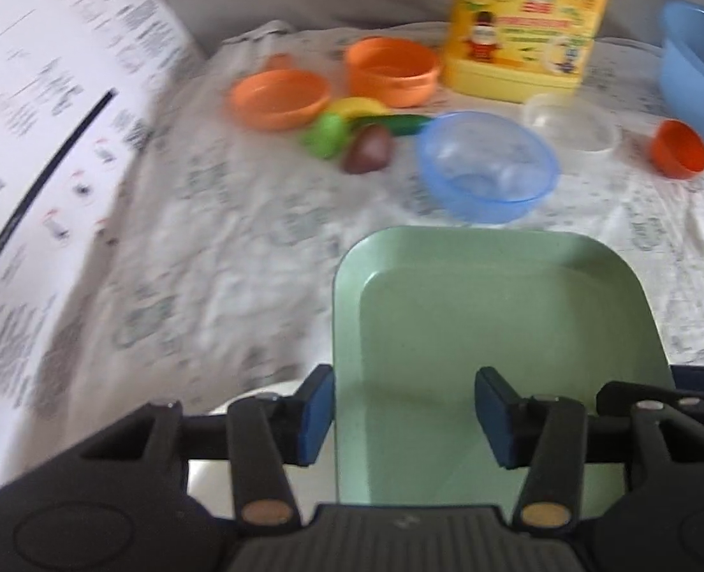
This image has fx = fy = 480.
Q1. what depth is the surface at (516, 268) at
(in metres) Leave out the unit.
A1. 0.194

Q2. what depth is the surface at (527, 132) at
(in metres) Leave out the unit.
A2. 0.345

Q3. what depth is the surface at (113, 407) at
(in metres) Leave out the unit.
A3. 0.266

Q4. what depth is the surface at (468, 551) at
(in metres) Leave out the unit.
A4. 0.054

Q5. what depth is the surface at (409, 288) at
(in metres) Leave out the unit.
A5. 0.187

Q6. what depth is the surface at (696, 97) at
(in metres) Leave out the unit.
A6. 0.387

